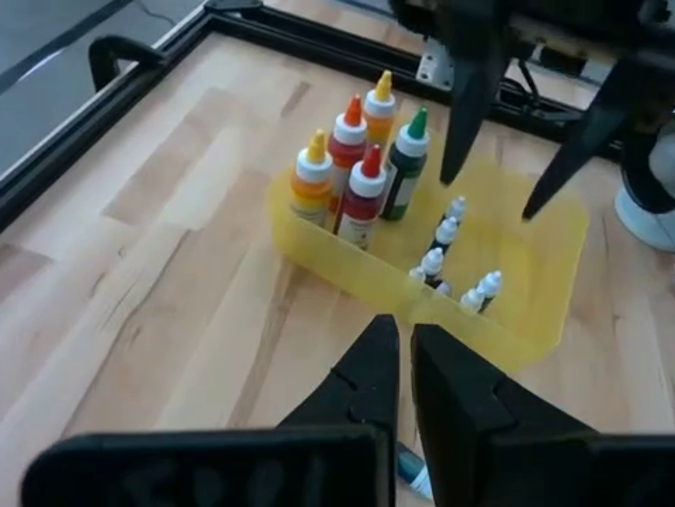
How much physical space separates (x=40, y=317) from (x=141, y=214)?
0.116 meters

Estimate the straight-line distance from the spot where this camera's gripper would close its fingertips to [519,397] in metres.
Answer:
0.043

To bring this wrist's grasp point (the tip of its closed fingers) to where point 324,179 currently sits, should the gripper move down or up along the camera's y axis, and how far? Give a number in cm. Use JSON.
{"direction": "up", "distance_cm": 7.7}

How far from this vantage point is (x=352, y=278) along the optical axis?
1.244 ft

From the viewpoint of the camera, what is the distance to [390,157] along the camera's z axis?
412 mm

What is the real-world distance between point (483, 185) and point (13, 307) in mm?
426

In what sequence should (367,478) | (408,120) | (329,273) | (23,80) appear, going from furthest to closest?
(23,80) > (408,120) > (329,273) > (367,478)

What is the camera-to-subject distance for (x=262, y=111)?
534mm

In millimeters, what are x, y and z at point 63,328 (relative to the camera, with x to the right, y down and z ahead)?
(-198, 55, 342)

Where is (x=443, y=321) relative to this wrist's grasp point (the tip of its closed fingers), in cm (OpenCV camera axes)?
(6.6, 3.3, 24.3)

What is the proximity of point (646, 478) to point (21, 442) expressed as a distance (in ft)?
1.160

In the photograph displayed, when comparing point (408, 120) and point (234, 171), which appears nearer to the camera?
point (234, 171)

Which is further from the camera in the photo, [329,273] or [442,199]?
[442,199]

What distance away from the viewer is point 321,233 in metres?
0.353

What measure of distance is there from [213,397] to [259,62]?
1.436 feet

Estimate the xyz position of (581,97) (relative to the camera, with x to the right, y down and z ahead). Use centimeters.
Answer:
(37.6, -24.0, 67.7)

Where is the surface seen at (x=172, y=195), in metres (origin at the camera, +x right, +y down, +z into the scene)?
(-0.153, -0.054, 0.436)

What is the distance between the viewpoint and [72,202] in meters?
0.413

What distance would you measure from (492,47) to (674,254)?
447mm

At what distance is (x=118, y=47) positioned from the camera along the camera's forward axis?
51.1 centimetres

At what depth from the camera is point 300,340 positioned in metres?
0.364

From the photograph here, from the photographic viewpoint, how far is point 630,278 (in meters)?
0.465

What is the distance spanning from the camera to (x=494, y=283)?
0.379 m

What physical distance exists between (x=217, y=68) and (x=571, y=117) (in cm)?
46.3

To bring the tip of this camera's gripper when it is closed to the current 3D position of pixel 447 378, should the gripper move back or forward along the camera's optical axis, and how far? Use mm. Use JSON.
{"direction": "back", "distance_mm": 35}

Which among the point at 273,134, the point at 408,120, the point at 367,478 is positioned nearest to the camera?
the point at 367,478

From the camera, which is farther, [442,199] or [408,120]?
[408,120]
